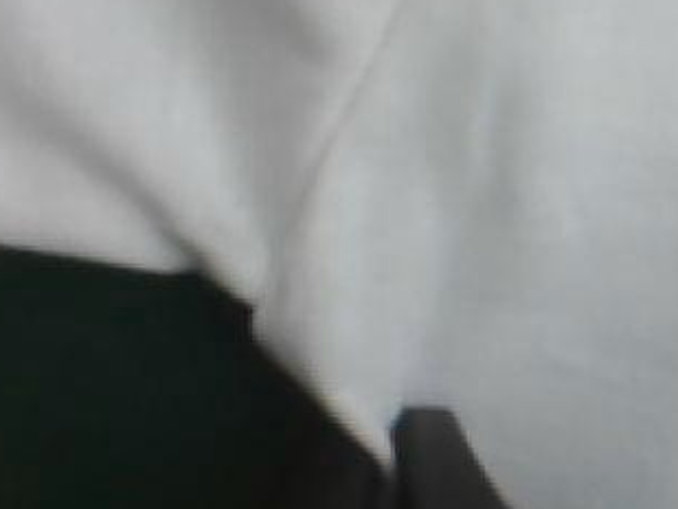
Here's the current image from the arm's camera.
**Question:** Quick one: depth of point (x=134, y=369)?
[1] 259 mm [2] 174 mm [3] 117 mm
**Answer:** 3

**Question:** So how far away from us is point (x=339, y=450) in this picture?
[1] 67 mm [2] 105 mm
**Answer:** 2

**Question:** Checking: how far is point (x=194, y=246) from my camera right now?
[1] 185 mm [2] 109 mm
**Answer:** 2

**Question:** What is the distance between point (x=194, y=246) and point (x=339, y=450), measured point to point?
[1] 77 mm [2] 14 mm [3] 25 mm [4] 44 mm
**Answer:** 3

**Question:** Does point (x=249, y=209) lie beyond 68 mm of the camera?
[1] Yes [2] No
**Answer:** 1

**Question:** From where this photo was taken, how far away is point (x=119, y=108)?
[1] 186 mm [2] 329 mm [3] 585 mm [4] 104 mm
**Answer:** 4

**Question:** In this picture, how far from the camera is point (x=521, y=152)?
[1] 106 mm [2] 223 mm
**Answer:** 1

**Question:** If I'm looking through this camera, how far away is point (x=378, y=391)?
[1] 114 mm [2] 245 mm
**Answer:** 1

